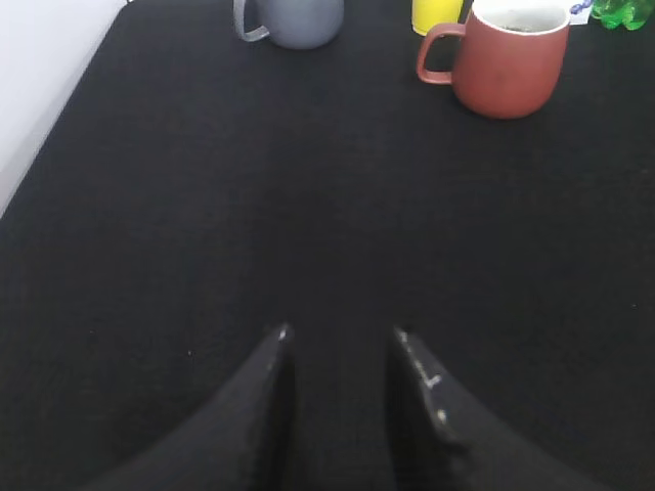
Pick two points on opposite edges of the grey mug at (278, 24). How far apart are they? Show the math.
Real size ≈ 11.0 cm
Endpoints: (235, 24), (341, 24)
Size in pixels = 341 - 235 = 106 px
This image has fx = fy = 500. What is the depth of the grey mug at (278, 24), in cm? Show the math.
Depth = focal length * real size / size in pixels = 500 * 11.0 / 106 = 51.9 cm
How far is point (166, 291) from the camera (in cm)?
32.9
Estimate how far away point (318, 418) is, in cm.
27.3
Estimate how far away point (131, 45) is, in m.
0.530
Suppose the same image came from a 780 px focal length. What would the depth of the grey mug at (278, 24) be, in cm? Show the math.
Depth = focal length * real size / size in pixels = 780 * 11.0 / 106 = 80.9 cm
